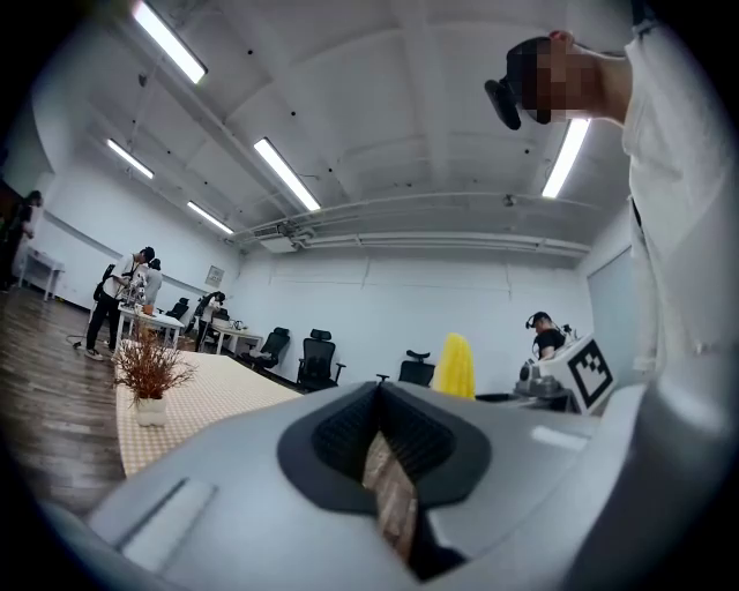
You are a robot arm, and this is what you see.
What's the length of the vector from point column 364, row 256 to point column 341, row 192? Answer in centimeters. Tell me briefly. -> As the crow flies, point column 364, row 256 to point column 341, row 192 is 129 centimeters.
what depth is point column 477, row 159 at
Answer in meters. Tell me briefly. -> Seen from the camera, point column 477, row 159 lies at a depth of 1.95 meters.
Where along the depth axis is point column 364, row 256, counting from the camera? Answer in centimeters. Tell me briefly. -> The depth of point column 364, row 256 is 324 centimeters.
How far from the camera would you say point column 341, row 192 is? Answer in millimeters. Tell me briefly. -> From the viewpoint of this photo, point column 341, row 192 is 2913 millimeters away.
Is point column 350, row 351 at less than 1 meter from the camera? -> no
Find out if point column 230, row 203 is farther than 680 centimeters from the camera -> no
